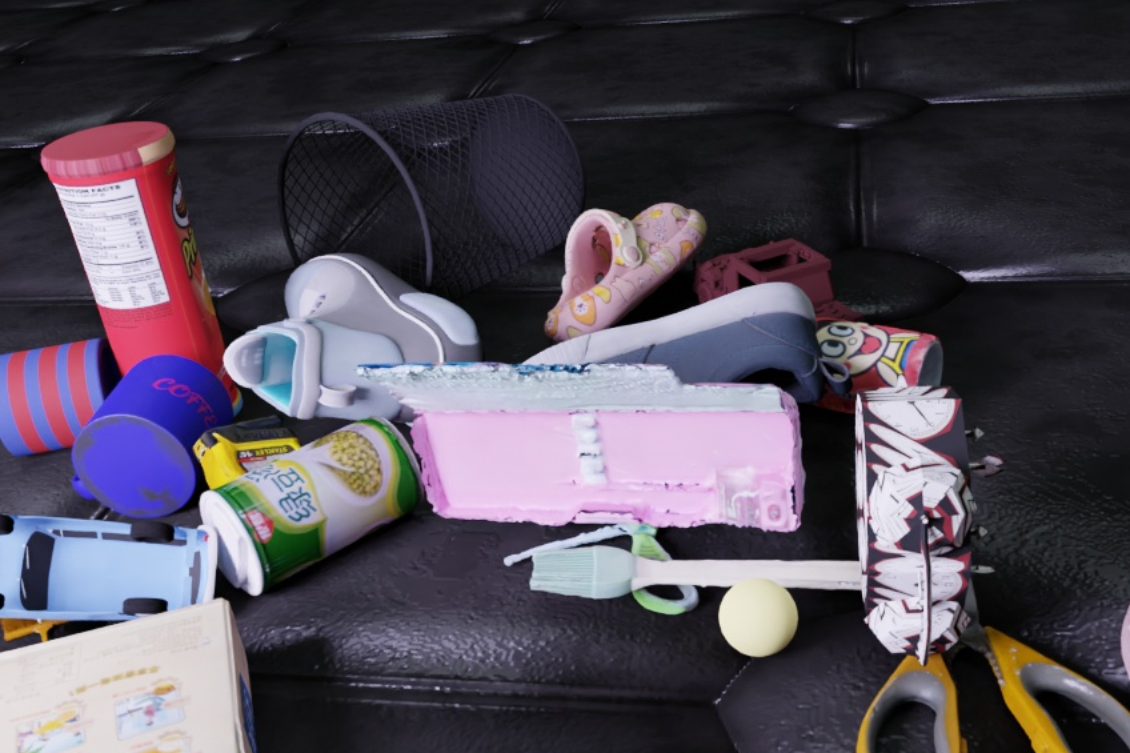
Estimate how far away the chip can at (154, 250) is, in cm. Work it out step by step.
Opposite edges: (161, 122), (235, 415)
Physical size across the view ≈ 21.7 cm
Size in pixels = √((235 - 161)² + (415 - 122)²) = 302 px
Focal length ≈ 1220 px
Depth = focal length · physical size / size in pixels = 1220 · 21.7 / 302 = 87.7 cm
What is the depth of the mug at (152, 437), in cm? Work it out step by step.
Opposite edges: (190, 359), (113, 510)
Physical size across the view ≈ 11.5 cm
Size in pixels = √((190 - 113)² + (510 - 359)²) = 169 px
Depth = focal length · physical size / size in pixels = 1220 · 11.5 / 169 = 83.0 cm
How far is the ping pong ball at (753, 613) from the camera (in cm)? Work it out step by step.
Opposite edges: (718, 618), (798, 618)
Physical size across the view ≈ 4.1 cm
Size in pixels = 798 - 718 = 80 px
Depth = focal length · physical size / size in pixels = 1220 · 4.1 / 80 = 62.5 cm
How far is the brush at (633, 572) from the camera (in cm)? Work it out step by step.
Opposite edges: (532, 572), (862, 572)
Physical size across the view ≈ 18.1 cm
Size in pixels = 862 - 532 = 330 px
Depth = focal length · physical size / size in pixels = 1220 · 18.1 / 330 = 66.9 cm
